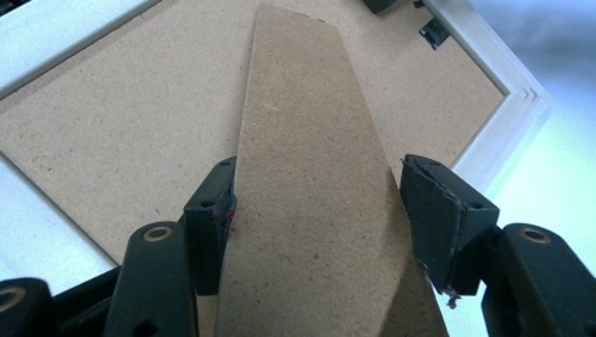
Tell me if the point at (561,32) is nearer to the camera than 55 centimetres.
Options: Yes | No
Yes
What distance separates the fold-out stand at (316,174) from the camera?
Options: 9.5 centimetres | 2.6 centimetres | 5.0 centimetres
9.5 centimetres
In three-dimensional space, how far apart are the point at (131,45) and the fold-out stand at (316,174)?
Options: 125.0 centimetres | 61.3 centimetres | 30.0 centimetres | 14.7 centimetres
14.7 centimetres
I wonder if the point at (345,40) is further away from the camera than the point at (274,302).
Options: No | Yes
Yes
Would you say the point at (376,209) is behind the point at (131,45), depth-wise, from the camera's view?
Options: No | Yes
No
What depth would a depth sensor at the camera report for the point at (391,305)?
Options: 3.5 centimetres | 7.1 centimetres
7.1 centimetres
